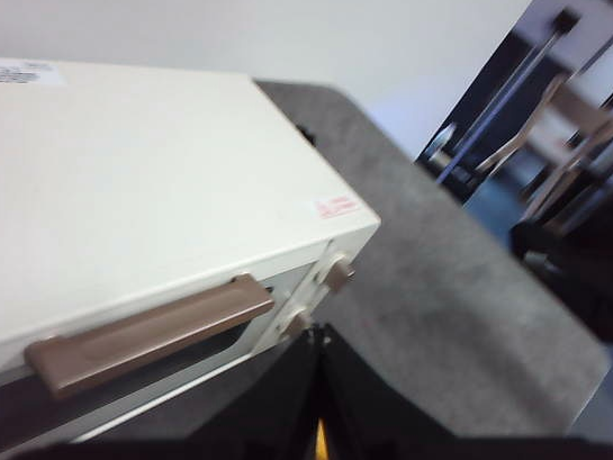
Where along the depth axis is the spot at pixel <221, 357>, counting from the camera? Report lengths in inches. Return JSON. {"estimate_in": 17.2}
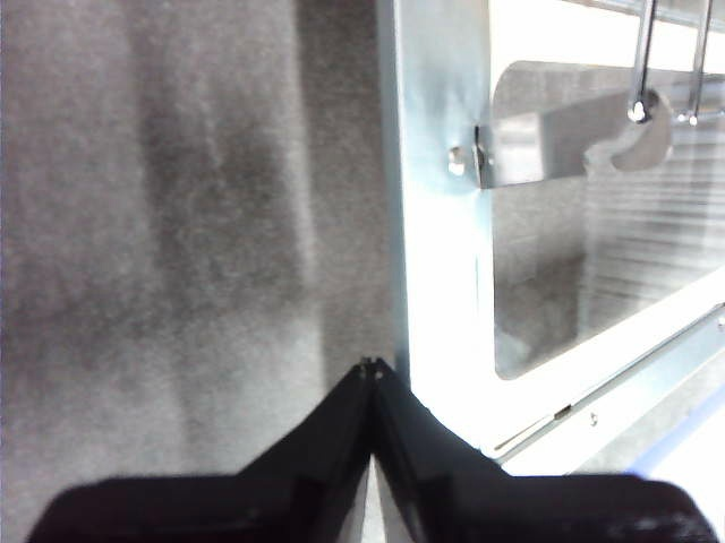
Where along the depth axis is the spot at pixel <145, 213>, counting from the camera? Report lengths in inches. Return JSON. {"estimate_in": 4.7}
